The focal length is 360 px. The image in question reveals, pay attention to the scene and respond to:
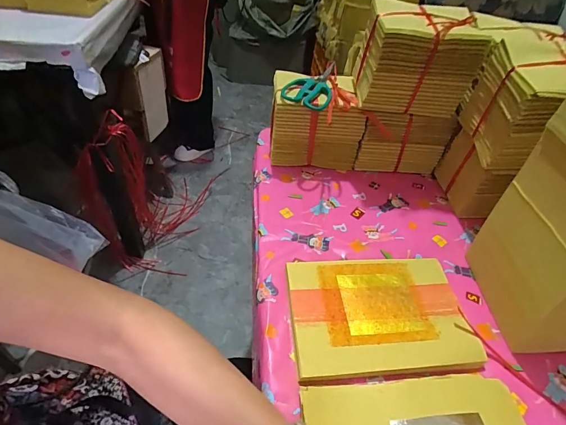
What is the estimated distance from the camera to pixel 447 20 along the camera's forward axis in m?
0.518

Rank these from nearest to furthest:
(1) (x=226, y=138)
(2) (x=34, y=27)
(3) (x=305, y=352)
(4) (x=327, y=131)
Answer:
(3) (x=305, y=352)
(4) (x=327, y=131)
(2) (x=34, y=27)
(1) (x=226, y=138)

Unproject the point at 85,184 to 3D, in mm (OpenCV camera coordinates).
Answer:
(-666, -96, 1207)

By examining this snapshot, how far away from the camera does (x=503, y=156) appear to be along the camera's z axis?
0.504 metres

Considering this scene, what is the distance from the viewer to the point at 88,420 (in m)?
0.471

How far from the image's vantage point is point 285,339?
17.71 inches

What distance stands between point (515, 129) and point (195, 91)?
1.358 m

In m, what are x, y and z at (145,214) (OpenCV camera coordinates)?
(-0.537, 0.008, 1.397)

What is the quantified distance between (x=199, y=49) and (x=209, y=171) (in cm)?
57.9

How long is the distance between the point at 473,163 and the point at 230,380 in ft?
1.710

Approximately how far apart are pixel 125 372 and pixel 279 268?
266mm

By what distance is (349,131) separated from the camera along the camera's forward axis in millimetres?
632

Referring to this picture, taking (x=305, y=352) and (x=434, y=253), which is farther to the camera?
(x=434, y=253)

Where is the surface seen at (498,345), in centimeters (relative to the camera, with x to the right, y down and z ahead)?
(28.5, 17.5, 46.7)

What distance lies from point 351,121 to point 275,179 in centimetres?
17.1

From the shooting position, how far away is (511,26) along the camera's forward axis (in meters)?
0.551

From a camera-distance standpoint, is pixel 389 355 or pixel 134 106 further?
pixel 134 106

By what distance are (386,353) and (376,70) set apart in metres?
0.403

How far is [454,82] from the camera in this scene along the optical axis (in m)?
0.554

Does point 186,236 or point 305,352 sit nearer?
point 305,352

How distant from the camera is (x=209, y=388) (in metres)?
0.256

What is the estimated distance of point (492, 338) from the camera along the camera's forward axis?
0.472 m

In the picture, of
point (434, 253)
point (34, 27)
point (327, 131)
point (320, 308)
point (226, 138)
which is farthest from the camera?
point (226, 138)
